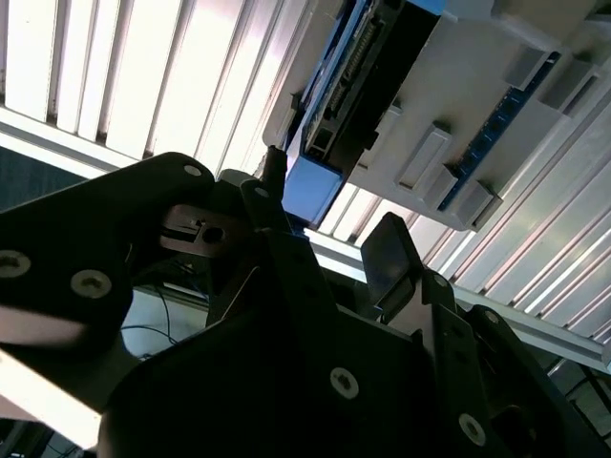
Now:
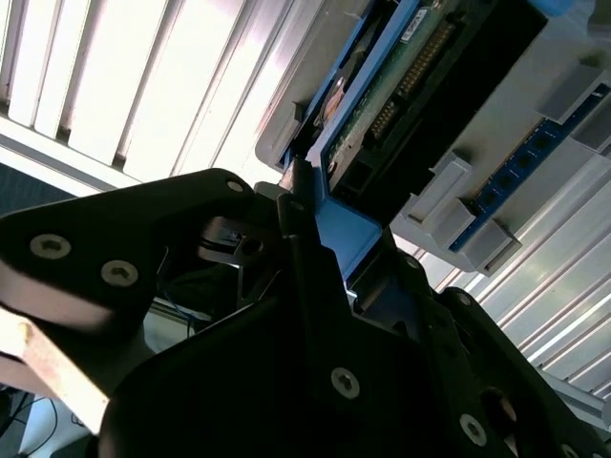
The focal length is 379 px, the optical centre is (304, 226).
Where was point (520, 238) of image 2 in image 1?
[505, 194]
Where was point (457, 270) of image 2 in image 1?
[451, 230]
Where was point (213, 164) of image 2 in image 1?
[226, 152]
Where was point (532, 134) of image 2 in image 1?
[502, 101]
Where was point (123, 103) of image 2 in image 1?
[148, 106]
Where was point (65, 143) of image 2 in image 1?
[102, 144]
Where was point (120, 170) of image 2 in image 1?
hidden
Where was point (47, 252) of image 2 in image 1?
on the gripper
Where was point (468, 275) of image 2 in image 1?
[460, 233]
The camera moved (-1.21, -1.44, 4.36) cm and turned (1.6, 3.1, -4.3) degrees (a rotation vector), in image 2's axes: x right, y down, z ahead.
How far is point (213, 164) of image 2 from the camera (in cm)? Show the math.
Same point in image 1: (226, 152)
Lens distortion: small
Corrected for the turn = (226, 152) rotated by (-1.6, -3.1, 4.3) degrees = (210, 156)
Parallax in y = 156 − 164 = -8 px, too small to triangulate
Depth by eye ≈ 27.8 cm
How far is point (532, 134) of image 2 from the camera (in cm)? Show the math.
Same point in image 1: (502, 101)
Lens distortion: small
Corrected for the turn = (502, 101) rotated by (-1.6, -3.1, 4.3) degrees = (483, 130)
Parallax in x = 483 − 532 = -49 px
Pixels from centre = 483 − 304 = 179 px
Depth = (focal length × move right − pixels from centre × move ahead) ÷ parallax = (379 × (-1.21) − 179 × 4.36) ÷ (-49) = (-458.59 − 780.44) ÷ (-49) = -1239.03 ÷ (-49) = 25.3 cm
